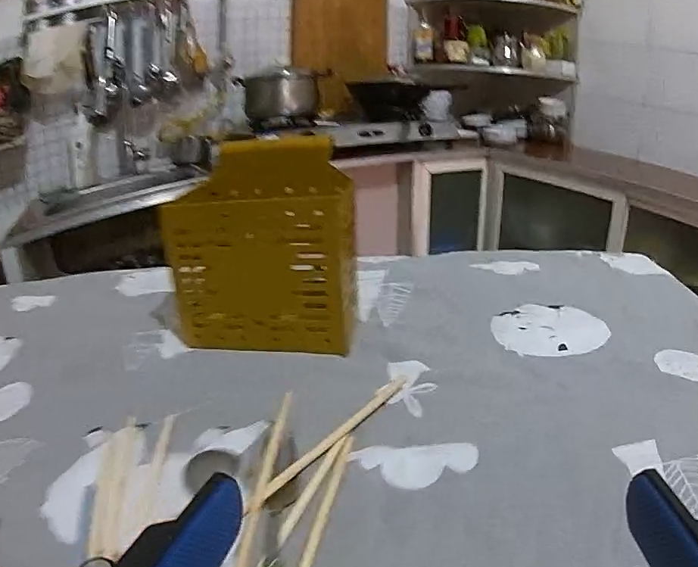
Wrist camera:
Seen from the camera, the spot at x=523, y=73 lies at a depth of 1.67 metres.
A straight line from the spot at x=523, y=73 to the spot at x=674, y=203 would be 0.95 metres long.
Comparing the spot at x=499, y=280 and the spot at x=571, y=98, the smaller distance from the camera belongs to the spot at x=499, y=280.
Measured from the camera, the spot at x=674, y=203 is 0.99 metres away.
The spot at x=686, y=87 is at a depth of 1.30 metres.
